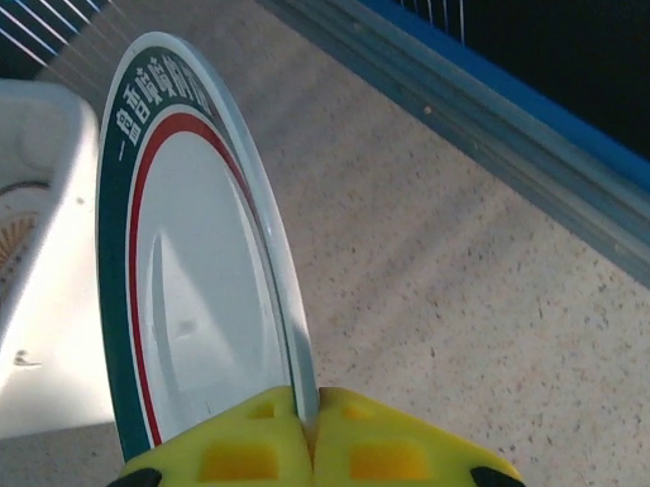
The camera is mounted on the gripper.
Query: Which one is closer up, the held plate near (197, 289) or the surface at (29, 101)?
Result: held plate near (197, 289)
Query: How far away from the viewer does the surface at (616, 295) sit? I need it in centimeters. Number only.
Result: 33
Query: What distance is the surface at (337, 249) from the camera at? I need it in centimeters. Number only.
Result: 40
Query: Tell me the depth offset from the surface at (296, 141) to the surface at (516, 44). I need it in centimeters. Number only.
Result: -7
